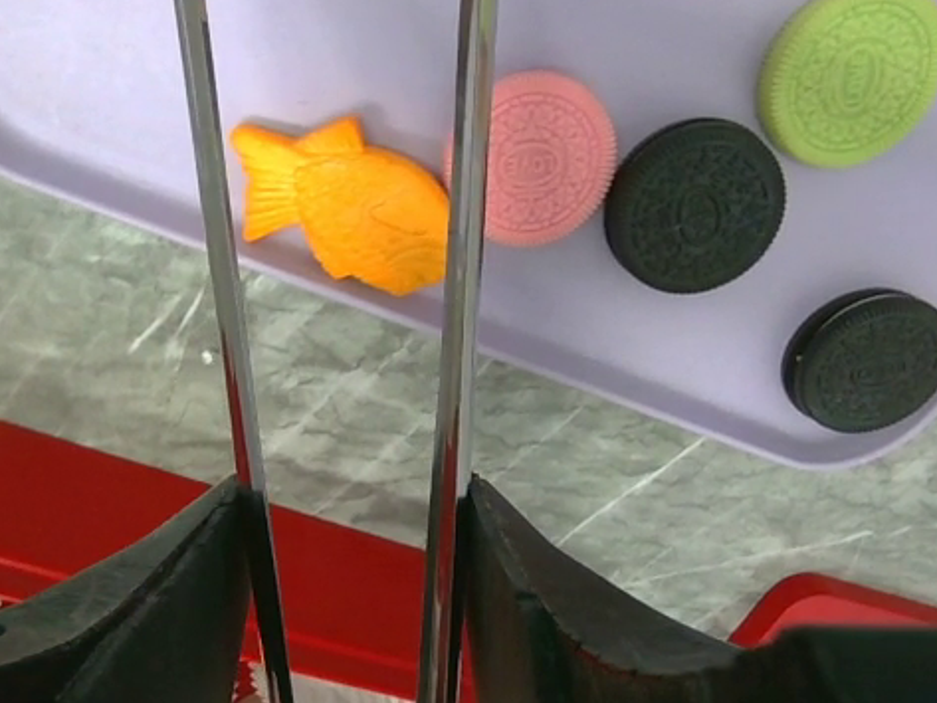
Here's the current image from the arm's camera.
Carrying the purple tray seen at (36, 30) to the orange fish-shaped cookie seen at (371, 208) means a horizontal move to the right in the frame.
Considering only the image's vertical axis, the way the purple tray seen at (36, 30) lies from the orange fish-shaped cookie seen at (371, 208) is up.
